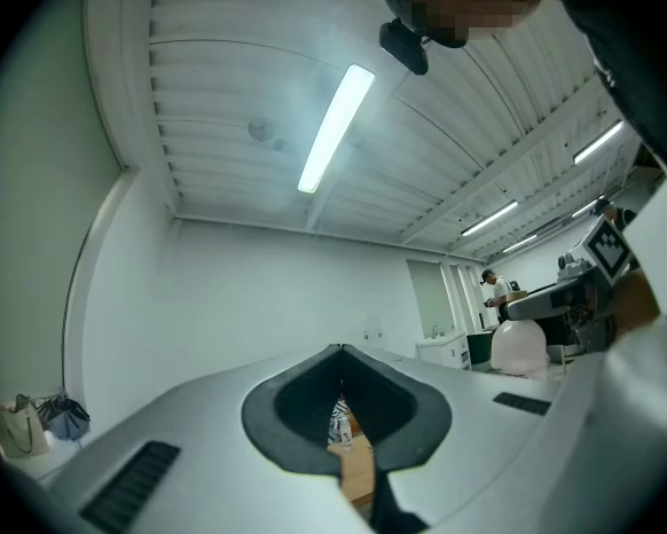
the surface at (431, 161) depth (from camera): 1.73 meters
distance the surface at (313, 206) to the surface at (431, 161): 1.64 meters
the surface at (235, 335) distance from lens: 1.88 meters
spatial distance the surface at (462, 284) to the surface at (347, 417): 4.79 meters
